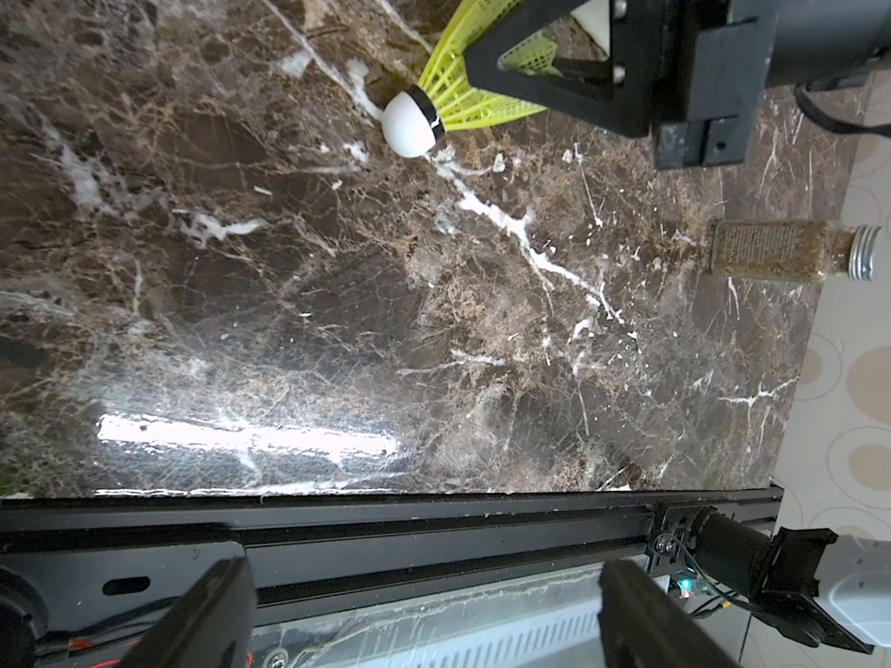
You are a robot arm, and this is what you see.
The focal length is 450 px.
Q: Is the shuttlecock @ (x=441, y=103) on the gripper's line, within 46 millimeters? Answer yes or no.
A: no
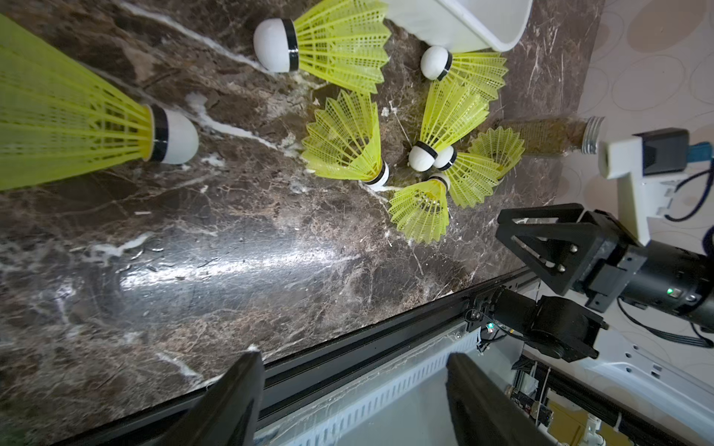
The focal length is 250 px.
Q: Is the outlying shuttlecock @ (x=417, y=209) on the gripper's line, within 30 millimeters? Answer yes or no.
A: no
